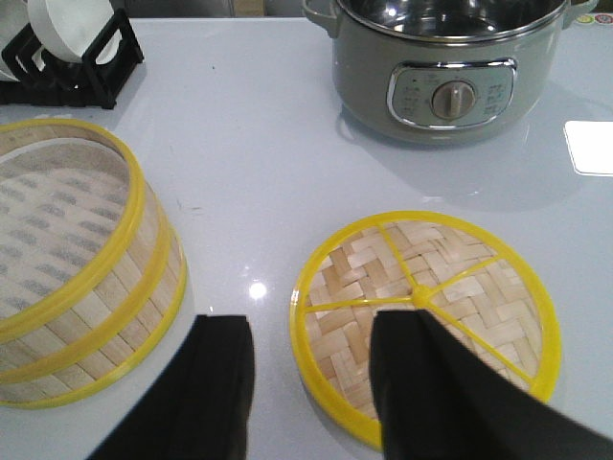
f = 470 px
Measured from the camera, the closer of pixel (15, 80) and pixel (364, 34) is pixel (364, 34).
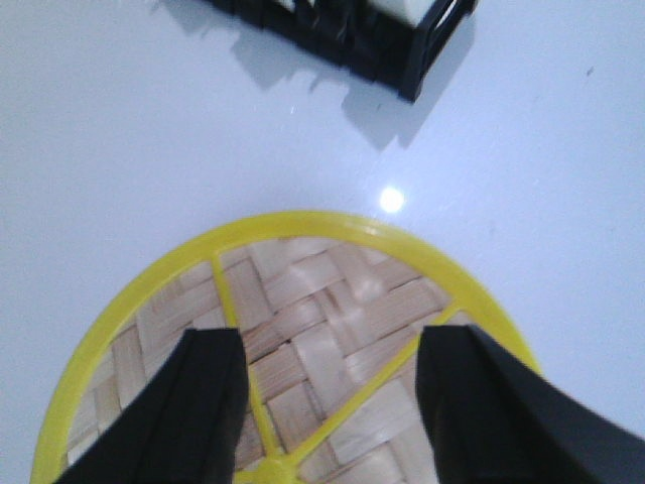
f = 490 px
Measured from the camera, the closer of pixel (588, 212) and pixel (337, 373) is pixel (337, 373).
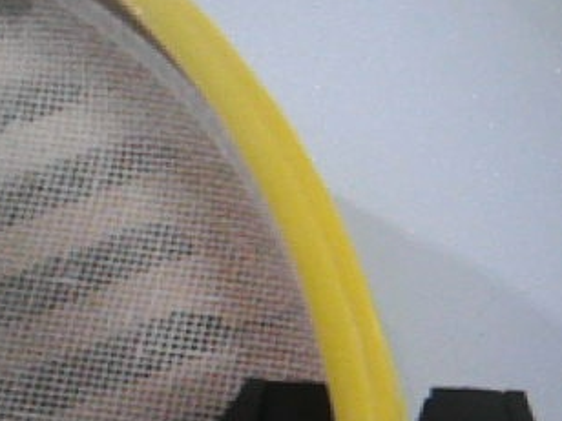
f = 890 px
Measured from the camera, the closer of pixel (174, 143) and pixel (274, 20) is pixel (174, 143).
